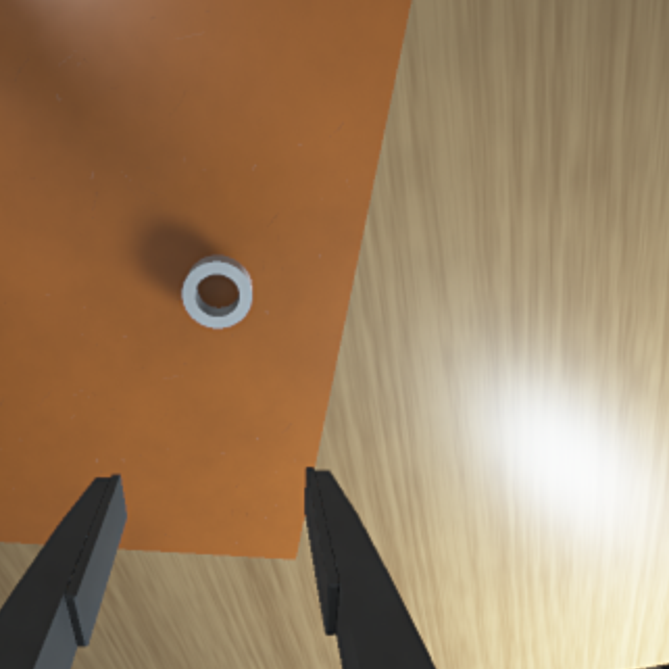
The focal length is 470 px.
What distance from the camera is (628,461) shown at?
0.475m

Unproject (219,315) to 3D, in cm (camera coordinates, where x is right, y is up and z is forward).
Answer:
(-8.5, 1.3, 32.9)

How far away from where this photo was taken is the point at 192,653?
49.1 centimetres

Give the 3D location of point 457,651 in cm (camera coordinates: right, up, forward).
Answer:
(13.3, -35.9, 55.4)

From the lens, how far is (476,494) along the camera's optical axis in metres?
0.462

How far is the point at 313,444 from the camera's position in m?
0.408

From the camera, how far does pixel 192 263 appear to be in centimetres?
32.7

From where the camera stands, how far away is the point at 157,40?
270 mm

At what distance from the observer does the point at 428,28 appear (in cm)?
30.0

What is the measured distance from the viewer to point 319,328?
0.366 metres

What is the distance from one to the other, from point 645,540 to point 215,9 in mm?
606

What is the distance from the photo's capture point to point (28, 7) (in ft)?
0.819

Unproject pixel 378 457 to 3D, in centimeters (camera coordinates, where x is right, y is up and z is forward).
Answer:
(3.5, -11.0, 42.6)
